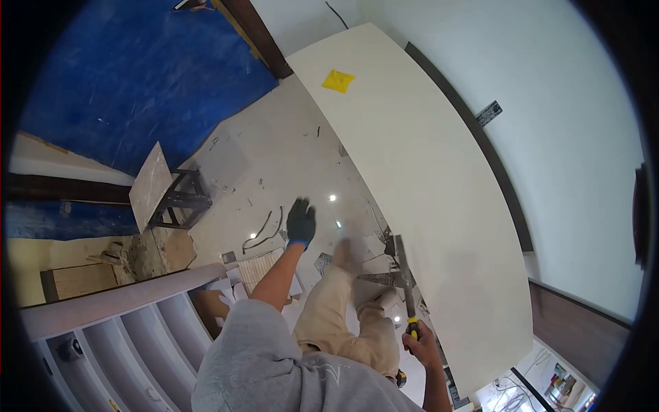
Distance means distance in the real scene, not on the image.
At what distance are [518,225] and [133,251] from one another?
305.6 centimetres

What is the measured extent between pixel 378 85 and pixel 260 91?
92.9 cm

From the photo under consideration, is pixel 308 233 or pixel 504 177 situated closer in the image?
pixel 308 233

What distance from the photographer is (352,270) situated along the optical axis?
3.612ft

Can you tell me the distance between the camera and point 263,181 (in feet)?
4.206

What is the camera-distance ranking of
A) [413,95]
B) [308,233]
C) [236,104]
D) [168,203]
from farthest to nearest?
1. [236,104]
2. [168,203]
3. [413,95]
4. [308,233]

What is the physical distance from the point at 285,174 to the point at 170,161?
0.972 m

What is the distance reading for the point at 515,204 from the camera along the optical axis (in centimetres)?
63.4

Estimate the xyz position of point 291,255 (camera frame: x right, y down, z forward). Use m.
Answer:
(-0.094, 0.102, 0.530)

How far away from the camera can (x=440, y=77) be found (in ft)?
2.249

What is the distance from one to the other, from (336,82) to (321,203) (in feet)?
2.272

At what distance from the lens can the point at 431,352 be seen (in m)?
0.352

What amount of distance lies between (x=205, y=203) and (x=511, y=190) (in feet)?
5.833

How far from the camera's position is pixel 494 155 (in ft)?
2.200

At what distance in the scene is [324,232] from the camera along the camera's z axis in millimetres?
1236

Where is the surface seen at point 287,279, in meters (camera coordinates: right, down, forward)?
(-0.099, 0.153, 0.484)

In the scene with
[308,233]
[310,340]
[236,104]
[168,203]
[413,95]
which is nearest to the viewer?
[310,340]

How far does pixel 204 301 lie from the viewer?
3.492ft

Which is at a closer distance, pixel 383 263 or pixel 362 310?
pixel 362 310

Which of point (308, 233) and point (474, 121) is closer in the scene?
point (308, 233)

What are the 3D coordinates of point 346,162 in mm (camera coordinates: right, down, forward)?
(103, -313, 1210)

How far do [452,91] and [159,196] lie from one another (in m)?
1.582

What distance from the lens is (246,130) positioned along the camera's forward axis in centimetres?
130.7
